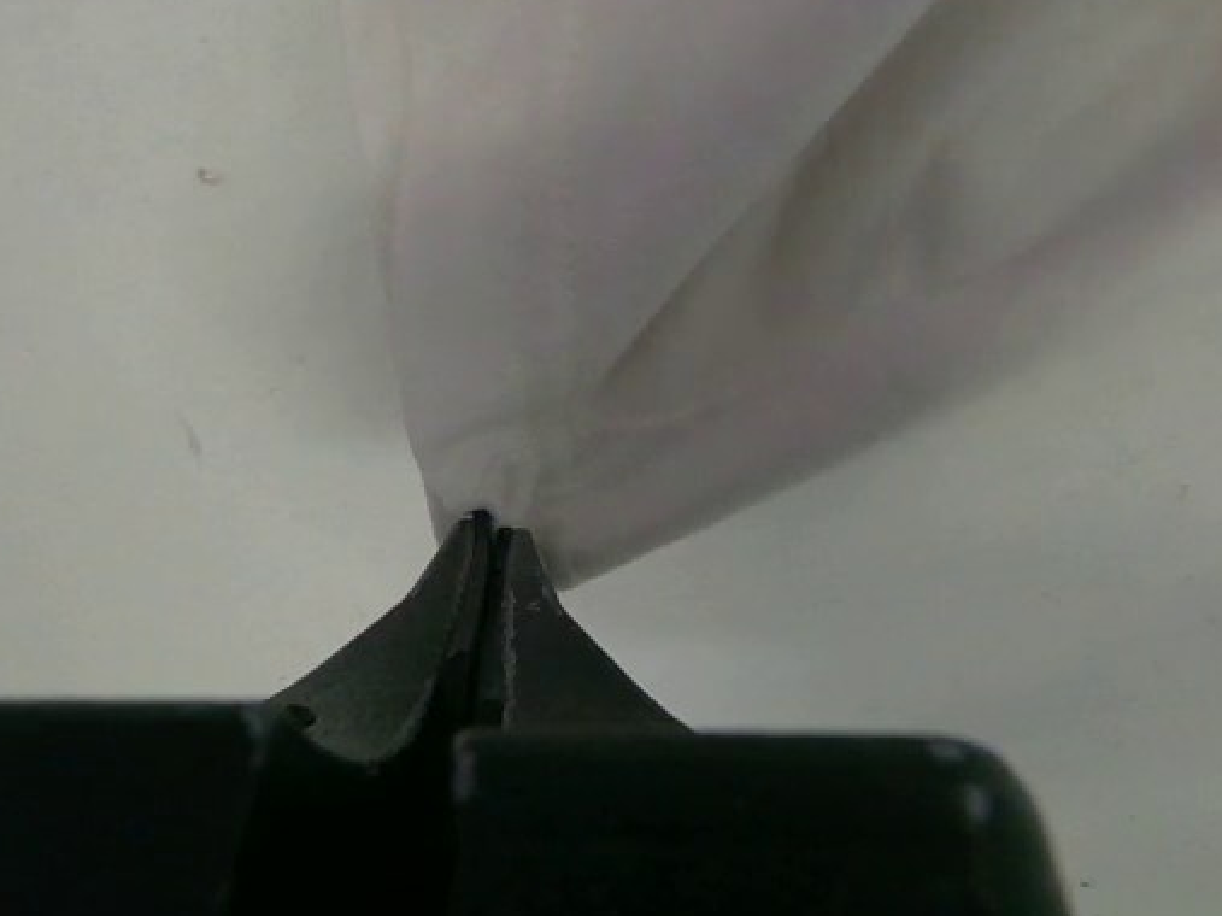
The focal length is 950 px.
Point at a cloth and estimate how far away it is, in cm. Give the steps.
Location: (758, 145)
Edges: (382, 216), (1187, 216)
Size in pixels = 1187 − 382 = 805 px
Physical size ≈ 11.8 cm
Depth = focal length × physical size ÷ size in pixels = 950 × 11.8 ÷ 805 = 13.9 cm
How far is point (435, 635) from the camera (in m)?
0.098
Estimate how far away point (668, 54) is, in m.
0.131
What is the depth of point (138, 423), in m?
0.175
